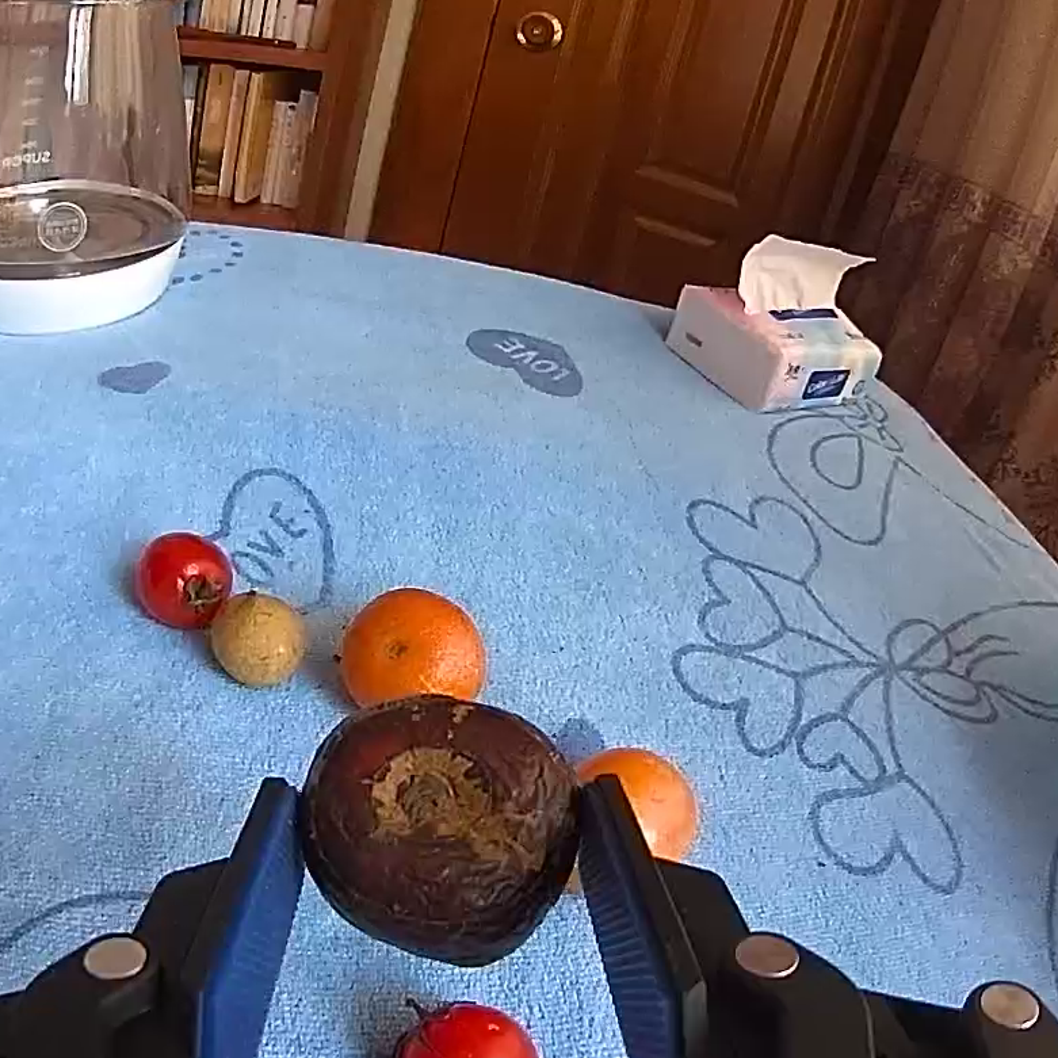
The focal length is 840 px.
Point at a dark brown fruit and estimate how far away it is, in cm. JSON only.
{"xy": [436, 806], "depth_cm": 10.9}
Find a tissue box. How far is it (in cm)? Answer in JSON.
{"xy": [805, 354], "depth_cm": 46.4}
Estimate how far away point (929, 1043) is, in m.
0.063
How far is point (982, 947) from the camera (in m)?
0.206
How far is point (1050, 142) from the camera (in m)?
0.721
